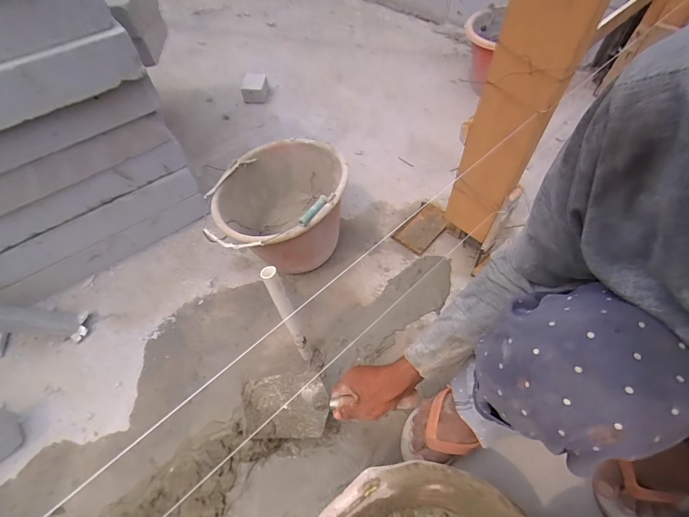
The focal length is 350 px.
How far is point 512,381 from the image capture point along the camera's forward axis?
0.244m

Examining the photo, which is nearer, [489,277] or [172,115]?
[489,277]

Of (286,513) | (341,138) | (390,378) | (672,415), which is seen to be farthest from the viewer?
(341,138)

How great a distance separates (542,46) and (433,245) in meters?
0.480

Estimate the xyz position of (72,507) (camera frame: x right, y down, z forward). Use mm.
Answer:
(-463, 423, 593)

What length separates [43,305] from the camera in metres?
0.838

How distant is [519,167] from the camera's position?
59.0cm

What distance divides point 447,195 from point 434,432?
0.624 metres

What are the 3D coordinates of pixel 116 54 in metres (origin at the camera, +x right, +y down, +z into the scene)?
(-0.371, -0.332, 0.568)

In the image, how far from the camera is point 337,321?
770 millimetres

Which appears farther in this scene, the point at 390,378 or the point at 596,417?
the point at 390,378

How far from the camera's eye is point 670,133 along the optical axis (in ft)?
0.585

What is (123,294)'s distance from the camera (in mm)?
829

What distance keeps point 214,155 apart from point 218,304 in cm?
53.6

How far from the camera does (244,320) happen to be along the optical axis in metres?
0.778

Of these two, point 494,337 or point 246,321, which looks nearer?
point 494,337

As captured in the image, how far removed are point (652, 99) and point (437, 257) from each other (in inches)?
26.33

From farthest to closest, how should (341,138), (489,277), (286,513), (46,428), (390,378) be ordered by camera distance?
(341,138), (46,428), (286,513), (390,378), (489,277)

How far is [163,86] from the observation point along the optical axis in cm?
152.2

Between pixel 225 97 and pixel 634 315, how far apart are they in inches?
54.52

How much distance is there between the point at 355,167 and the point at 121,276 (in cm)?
68.7

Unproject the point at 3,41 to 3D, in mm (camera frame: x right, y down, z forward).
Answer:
(-492, -313, 502)

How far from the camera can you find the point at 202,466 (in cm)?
61.1
